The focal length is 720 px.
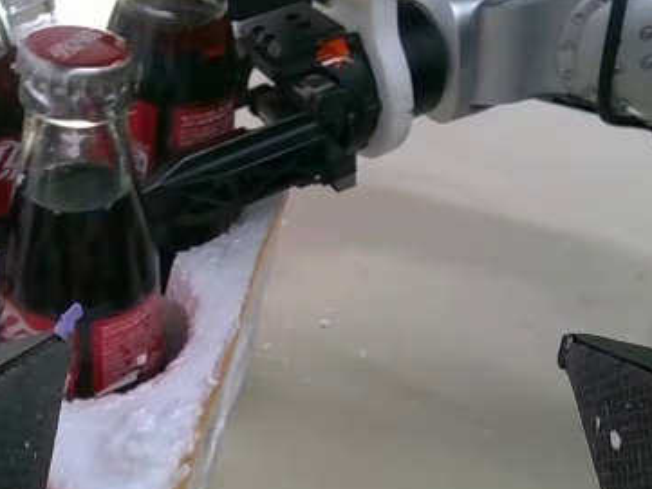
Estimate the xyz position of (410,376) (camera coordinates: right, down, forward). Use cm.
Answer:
(4.1, 6.5, 35.3)

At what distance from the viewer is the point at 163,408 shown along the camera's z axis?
0.190 metres

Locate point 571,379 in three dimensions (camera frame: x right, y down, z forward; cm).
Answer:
(3.5, 2.0, 10.4)

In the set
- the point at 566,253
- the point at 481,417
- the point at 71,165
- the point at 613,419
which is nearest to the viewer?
the point at 613,419

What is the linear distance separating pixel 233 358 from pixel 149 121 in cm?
8.6

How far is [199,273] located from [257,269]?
0.020 metres

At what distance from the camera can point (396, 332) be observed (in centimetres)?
37.6

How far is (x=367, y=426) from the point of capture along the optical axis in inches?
12.68

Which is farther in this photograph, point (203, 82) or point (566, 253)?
point (566, 253)

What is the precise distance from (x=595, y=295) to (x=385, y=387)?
0.535 ft

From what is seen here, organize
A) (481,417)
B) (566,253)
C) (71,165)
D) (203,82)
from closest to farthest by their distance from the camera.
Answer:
(71,165), (203,82), (481,417), (566,253)

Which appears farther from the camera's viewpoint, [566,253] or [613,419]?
[566,253]

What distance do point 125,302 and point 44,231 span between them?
0.098 ft

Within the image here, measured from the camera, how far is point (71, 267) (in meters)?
0.183

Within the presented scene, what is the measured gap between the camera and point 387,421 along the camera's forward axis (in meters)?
0.326

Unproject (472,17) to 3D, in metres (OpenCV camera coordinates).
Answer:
(0.055, -0.086, 0.284)

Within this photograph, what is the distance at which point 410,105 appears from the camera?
0.274m

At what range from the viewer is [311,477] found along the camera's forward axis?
0.294m

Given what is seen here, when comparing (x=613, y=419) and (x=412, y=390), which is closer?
(x=613, y=419)

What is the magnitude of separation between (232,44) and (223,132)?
0.030 m

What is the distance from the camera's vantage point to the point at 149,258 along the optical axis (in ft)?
0.655

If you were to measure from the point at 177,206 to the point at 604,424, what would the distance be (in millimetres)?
171

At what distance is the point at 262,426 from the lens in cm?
31.1
